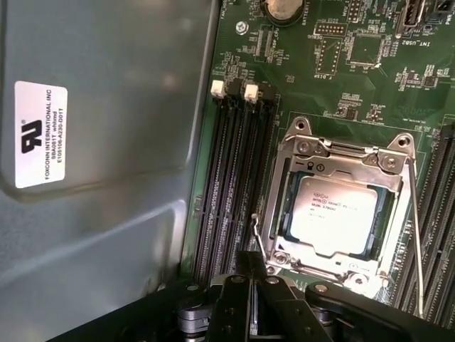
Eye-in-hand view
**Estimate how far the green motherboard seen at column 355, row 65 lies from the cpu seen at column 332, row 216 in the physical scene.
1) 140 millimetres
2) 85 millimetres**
2

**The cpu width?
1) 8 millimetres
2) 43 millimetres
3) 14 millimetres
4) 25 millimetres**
2

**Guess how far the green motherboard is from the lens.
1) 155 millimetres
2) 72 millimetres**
1

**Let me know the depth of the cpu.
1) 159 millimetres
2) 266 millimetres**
1

